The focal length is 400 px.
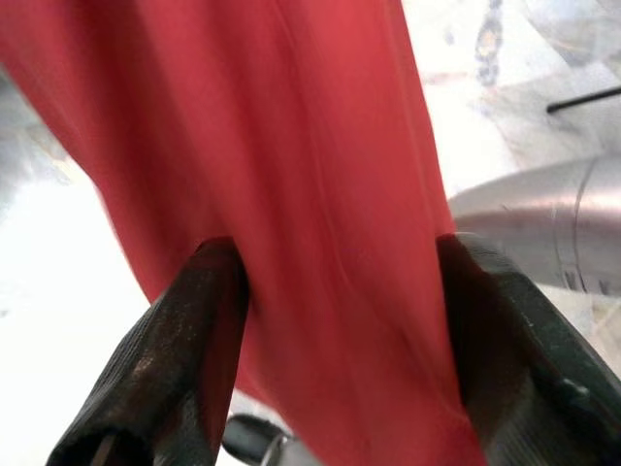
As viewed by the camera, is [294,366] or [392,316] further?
[294,366]

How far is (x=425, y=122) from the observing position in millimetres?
74

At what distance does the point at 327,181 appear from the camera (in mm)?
73

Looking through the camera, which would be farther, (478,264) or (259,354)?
(259,354)

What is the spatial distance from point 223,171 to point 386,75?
0.035 meters

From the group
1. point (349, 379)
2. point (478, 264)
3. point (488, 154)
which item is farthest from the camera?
point (488, 154)

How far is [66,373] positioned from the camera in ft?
2.079

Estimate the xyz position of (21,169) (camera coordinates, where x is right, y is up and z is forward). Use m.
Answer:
(-0.531, 0.116, 0.715)

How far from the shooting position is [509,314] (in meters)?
0.062

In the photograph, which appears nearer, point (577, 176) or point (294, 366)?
point (294, 366)

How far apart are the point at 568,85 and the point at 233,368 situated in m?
1.268

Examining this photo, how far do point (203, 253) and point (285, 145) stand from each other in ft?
0.088

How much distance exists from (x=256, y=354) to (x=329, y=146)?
6.1 centimetres

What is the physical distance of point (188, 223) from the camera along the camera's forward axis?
98 millimetres

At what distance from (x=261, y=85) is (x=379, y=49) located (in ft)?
0.071

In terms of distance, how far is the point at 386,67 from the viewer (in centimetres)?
6.4

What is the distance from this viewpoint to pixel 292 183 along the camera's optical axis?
0.078 meters

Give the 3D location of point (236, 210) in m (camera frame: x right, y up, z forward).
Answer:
(-0.016, 0.005, 0.080)

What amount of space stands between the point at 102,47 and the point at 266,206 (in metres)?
0.044

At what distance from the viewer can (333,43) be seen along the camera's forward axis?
62 millimetres

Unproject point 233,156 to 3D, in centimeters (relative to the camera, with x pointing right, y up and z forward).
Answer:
(-1.5, 1.5, 7.6)

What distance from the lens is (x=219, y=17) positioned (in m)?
0.067

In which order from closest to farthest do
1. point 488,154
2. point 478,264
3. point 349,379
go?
point 478,264, point 349,379, point 488,154
